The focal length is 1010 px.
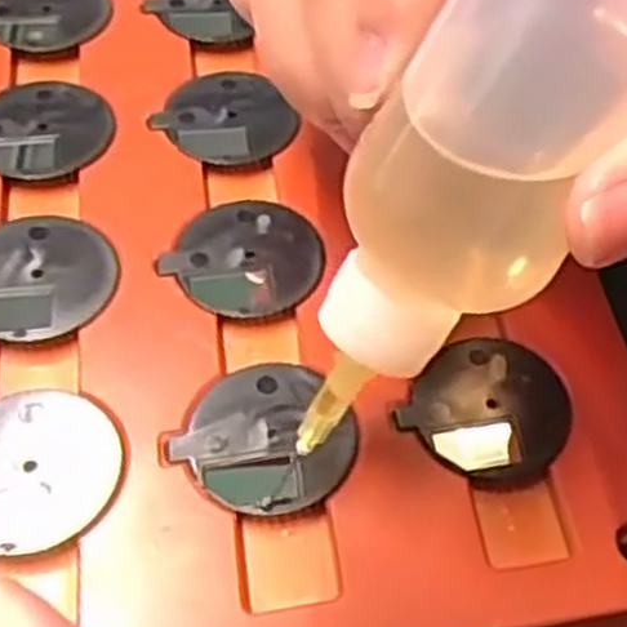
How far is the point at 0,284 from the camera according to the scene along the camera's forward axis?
0.198 meters

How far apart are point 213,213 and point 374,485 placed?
67mm

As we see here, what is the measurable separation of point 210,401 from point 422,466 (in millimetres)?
39

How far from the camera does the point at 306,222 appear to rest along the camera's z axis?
209 mm

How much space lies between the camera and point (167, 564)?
6.62 inches

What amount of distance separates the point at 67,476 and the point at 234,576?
0.033 meters

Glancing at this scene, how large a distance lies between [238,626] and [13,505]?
42 millimetres

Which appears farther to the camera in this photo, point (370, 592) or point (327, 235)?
point (327, 235)

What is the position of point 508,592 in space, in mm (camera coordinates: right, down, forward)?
(32, 45, 166)

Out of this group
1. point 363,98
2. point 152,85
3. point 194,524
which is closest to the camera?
point 363,98

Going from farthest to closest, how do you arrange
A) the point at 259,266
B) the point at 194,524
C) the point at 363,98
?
the point at 259,266 → the point at 194,524 → the point at 363,98

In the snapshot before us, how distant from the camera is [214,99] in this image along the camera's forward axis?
226 millimetres

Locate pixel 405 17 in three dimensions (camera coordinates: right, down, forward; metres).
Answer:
(0.013, -0.043, 0.143)

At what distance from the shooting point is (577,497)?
6.96 inches

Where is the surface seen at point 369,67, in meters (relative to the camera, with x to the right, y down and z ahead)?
(0.008, -0.037, 0.149)

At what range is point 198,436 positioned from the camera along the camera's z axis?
18.1 centimetres

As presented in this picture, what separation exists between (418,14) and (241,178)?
84 mm

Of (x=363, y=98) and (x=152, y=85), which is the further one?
(x=152, y=85)

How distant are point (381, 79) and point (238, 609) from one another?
85mm

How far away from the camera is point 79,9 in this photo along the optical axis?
0.242m

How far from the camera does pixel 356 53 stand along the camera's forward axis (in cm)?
15.1

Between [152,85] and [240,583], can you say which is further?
[152,85]

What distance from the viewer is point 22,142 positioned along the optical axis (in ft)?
0.714
